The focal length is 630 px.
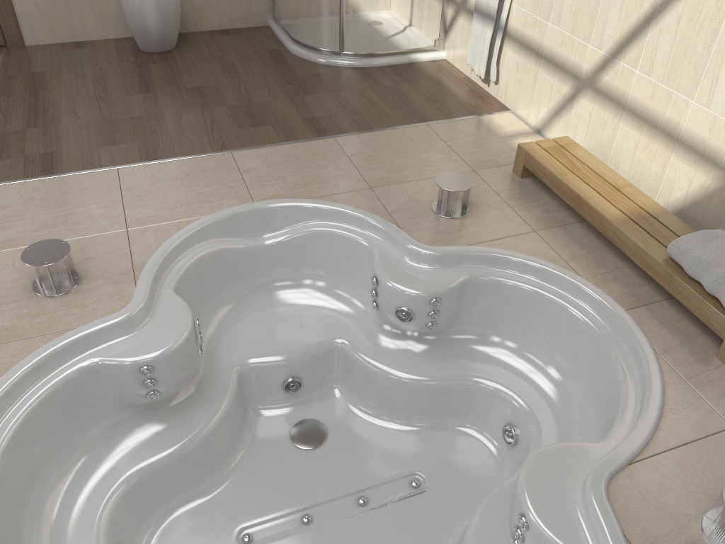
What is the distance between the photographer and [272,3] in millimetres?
4212

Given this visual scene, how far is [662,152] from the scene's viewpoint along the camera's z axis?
245 cm

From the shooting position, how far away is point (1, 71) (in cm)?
353

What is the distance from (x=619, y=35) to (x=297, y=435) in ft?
6.73

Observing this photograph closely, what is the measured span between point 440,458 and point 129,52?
3.03 meters

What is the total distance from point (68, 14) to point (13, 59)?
0.43 m

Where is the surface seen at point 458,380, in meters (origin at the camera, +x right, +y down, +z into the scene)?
(0.37, 0.41, 2.40)

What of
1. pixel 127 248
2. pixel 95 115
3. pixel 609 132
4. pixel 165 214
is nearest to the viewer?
pixel 127 248

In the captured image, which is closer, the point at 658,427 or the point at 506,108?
the point at 658,427

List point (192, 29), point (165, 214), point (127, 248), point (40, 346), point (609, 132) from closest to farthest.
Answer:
point (40, 346) < point (127, 248) < point (165, 214) < point (609, 132) < point (192, 29)

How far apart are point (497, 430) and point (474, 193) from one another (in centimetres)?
98

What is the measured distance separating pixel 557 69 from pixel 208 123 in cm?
170

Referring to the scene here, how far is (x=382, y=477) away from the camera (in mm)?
2323

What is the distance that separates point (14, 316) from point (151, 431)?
0.58 meters

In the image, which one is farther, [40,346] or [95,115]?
[95,115]

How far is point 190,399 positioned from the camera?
2246mm

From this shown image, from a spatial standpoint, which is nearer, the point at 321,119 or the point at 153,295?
the point at 153,295

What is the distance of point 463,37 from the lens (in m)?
3.67

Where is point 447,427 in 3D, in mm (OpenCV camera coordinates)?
(337, 618, 2499)

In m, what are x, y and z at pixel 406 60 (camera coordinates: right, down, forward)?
(0.27, -1.29, 3.84)

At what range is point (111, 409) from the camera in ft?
6.80

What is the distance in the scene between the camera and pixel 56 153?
283 centimetres

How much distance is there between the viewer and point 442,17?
378 centimetres
